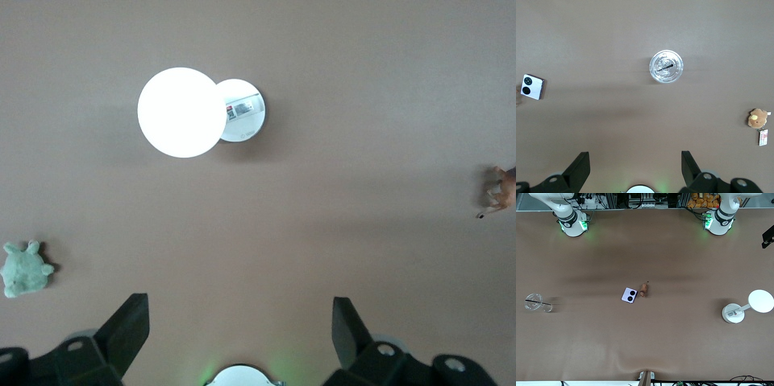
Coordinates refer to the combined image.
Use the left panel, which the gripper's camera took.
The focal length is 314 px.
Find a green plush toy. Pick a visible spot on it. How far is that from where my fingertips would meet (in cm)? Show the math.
Where the fingertips would meet: at (241, 314), depth ≈ 16.4 cm
Green plush toy: at (22, 270), depth ≈ 66.0 cm
Forward = object depth − fingertip depth = 66.0 − 16.4 = 49.6 cm
Right of the fingertips ≈ -49.8 cm
Down from the fingertips ≈ 9.6 cm
Distance = √(forward² + right² + down²) = √(49.6² + (-49.8)² + 9.6²) = 70.9 cm
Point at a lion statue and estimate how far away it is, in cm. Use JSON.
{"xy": [501, 190], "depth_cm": 60.8}
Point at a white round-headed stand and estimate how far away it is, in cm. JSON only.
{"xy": [182, 112], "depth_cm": 41.6}
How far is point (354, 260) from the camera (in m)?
0.683
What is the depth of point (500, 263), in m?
0.676
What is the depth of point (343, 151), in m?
0.640
